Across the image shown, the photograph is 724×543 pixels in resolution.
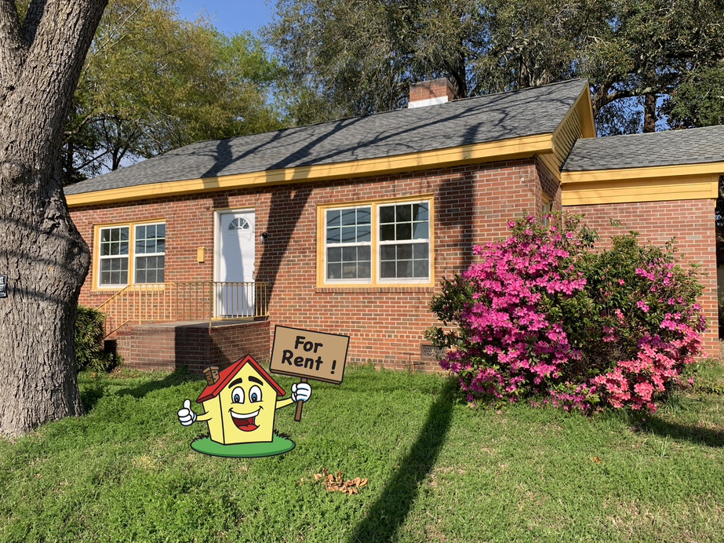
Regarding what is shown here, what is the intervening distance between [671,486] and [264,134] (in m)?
12.0

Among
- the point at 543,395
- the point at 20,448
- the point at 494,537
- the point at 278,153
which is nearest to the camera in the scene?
the point at 494,537

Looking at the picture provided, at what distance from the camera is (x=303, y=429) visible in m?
5.50

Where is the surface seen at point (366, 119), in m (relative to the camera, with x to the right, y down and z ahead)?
(0.11, -3.51, 12.74)

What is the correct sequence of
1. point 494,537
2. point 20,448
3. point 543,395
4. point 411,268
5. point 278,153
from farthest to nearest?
point 278,153 → point 411,268 → point 543,395 → point 20,448 → point 494,537

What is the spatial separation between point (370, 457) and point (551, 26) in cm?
1908

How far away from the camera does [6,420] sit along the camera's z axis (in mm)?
5325

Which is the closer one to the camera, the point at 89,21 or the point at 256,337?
the point at 89,21

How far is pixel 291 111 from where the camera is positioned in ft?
98.2

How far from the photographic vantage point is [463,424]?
18.3 feet

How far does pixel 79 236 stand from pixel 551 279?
16.3 ft

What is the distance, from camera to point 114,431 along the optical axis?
5410 mm

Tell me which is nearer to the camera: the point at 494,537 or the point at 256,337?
the point at 494,537

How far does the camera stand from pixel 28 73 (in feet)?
17.8

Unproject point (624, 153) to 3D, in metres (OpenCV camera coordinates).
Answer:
(4.87, -2.19, 10.24)

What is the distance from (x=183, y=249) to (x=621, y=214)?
325 inches

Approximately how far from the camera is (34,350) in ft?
17.8

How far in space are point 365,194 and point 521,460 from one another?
564cm

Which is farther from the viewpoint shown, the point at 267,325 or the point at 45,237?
the point at 267,325

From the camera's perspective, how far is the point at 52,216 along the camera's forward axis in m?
5.56

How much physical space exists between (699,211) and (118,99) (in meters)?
18.9

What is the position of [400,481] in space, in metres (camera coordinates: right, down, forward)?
(0.30, 1.62, 4.28)

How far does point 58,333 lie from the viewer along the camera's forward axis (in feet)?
18.3
